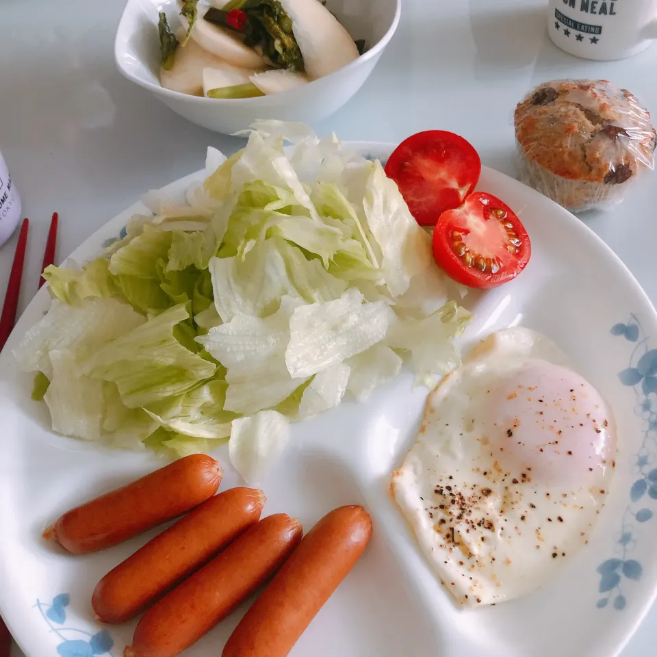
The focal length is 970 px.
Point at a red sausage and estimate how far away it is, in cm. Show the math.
Pixel: (137, 506)
Opposite edges: (44, 537), (220, 469)
Size in the image = sqrt((220 - 44)**2 + (537 - 469)**2) = 189 px
Physical size ~ 6.8 cm
Depth = focal length * physical size / size in the image = 970 * 6.8 / 189 = 34.9 cm
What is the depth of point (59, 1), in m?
0.583
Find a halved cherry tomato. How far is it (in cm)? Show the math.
Pixel: (481, 242)
Opposite edges: (434, 229), (530, 255)
Size in the image = sqrt((530 - 434)**2 + (255 - 229)**2) = 99 px
Physical size ~ 4.1 cm
Depth = focal length * physical size / size in the image = 970 * 4.1 / 99 = 40.2 cm
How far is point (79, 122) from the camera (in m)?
0.510
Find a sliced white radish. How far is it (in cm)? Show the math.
Pixel: (188, 68)
Opposite edges: (174, 90), (201, 48)
Size in the image = sqrt((201 - 174)**2 + (90 - 48)**2) = 50 px
Physical size ~ 2.3 cm
Depth = focal length * physical size / size in the image = 970 * 2.3 / 50 = 44.6 cm
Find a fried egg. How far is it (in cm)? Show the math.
Pixel: (506, 469)
Opposite edges: (469, 605), (543, 338)
Size in the image = sqrt((543 - 469)**2 + (605 - 338)**2) = 277 px
Physical size ~ 10.6 cm
Depth = focal length * physical size / size in the image = 970 * 10.6 / 277 = 37.1 cm
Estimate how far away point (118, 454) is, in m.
0.375
